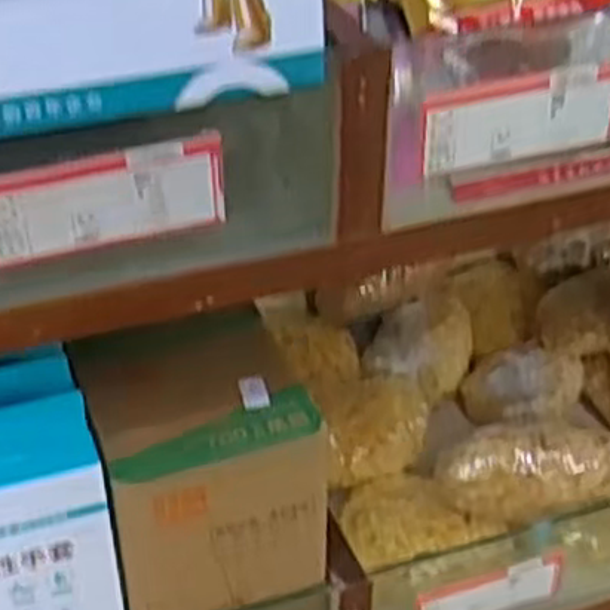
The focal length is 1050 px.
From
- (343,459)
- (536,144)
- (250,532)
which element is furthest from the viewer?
(343,459)

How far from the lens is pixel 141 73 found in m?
0.332

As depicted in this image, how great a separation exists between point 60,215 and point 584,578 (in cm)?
41.6

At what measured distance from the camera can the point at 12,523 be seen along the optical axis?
0.446 meters

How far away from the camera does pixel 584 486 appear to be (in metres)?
0.572

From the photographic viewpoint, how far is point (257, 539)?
50.8cm

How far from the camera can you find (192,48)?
334 millimetres

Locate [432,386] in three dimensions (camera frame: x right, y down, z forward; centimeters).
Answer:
(9.2, 6.0, 76.0)

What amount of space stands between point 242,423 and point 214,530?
0.176ft

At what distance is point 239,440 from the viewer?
1.591ft

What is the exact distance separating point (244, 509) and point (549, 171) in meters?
0.209

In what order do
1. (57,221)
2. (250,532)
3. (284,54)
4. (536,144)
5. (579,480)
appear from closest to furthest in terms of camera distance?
(284,54)
(57,221)
(536,144)
(250,532)
(579,480)

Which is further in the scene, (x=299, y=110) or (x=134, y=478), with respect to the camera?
(x=134, y=478)

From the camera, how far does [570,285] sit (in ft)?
2.521

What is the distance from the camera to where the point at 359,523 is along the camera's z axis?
618mm

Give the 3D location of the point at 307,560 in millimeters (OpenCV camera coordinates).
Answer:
(2, 133, 534)

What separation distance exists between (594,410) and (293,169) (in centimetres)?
42.7

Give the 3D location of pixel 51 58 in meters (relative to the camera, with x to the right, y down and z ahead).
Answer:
(-0.077, -0.074, 0.322)

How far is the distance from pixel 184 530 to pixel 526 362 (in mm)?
352

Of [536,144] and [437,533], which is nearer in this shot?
[536,144]

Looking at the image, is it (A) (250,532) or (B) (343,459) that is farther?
(B) (343,459)

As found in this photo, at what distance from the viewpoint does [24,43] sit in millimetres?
317

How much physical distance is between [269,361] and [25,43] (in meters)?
0.273
